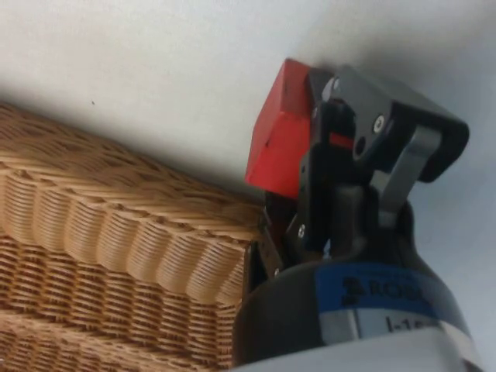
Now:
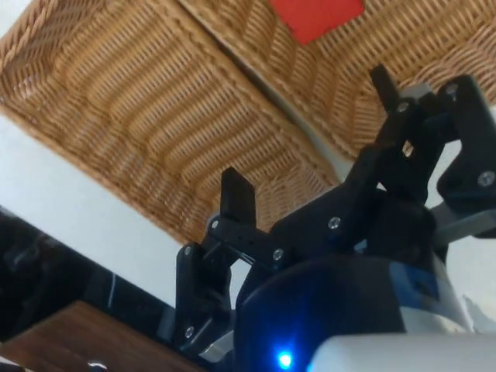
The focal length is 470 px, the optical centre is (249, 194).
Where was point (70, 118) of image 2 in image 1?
[23, 360]
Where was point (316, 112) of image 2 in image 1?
[165, 353]
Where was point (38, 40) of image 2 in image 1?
out of view
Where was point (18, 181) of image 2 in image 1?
out of view
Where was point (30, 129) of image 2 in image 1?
out of view
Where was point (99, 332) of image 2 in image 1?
out of view
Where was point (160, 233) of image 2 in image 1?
out of view
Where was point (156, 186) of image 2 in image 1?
out of view
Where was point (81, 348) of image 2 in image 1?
out of view
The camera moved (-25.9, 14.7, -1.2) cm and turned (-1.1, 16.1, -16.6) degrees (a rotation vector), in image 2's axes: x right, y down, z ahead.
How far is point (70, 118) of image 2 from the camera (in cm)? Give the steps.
Same point in image 1: (23, 360)
Lens distortion: small
Without the rotation = (23, 360) rotated by (1.1, -16.1, 16.6) degrees = (-217, 277)
Parallax in x = -217 − 70 = -287 px
Pixels from centre = -217 − 249 = -466 px
Depth = (focal length × move right − pixels from centre × move ahead) ÷ parallax = (470 × (-25.9) − (-466) × (-1.2)) ÷ (-287) = (-12173 − 559.2) ÷ (-287) = -12732.2 ÷ (-287) = 44.4 cm
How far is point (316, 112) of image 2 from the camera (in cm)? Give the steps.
Same point in image 1: (165, 353)
Lens distortion: small
Without the rotation = (165, 353) rotated by (1.1, -16.1, 16.6) degrees = (-27, 306)
Parallax in x = -27 − 316 = -343 px
Pixels from centre = -27 − 249 = -276 px
Depth = (focal length × move right − pixels from centre × move ahead) ÷ parallax = (470 × (-25.9) − (-276) × (-1.2)) ÷ (-343) = (-12173 − 331.2) ÷ (-343) = -12504.2 ÷ (-343) = 36.5 cm
